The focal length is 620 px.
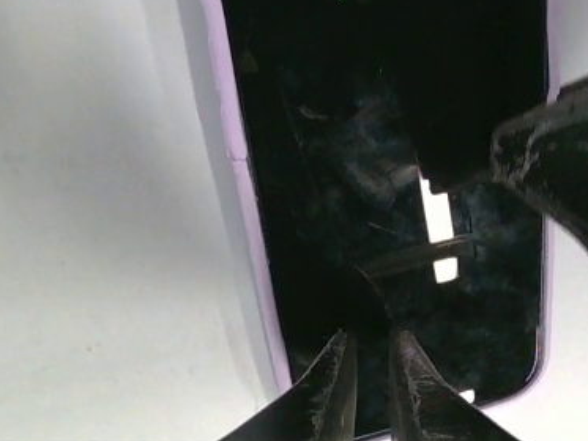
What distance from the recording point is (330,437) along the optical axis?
8.2 cm

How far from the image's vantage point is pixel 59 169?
135 mm

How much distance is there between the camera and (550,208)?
0.404 feet

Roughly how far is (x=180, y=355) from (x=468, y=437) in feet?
0.290

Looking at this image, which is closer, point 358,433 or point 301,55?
point 301,55

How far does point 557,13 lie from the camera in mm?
142

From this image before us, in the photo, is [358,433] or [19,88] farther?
[358,433]

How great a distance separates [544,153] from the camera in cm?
12.0

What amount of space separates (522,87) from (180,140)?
7.9 centimetres

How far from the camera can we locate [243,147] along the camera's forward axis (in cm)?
13.4

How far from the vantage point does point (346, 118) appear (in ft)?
0.439

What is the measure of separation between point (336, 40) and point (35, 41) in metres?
0.059

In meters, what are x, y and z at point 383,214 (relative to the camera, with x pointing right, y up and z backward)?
(0.021, 0.001, -0.142)

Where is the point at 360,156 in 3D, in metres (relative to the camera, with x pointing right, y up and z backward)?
(0.015, 0.014, -0.137)

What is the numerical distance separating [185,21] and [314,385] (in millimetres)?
78

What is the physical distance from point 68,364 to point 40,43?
0.230 feet

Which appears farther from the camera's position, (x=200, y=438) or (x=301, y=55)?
(x=200, y=438)

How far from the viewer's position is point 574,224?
0.386 feet

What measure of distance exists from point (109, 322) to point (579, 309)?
129 mm

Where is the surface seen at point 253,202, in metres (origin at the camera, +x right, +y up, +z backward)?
(-0.009, 0.004, -0.138)

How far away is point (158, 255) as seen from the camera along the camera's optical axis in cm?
14.3
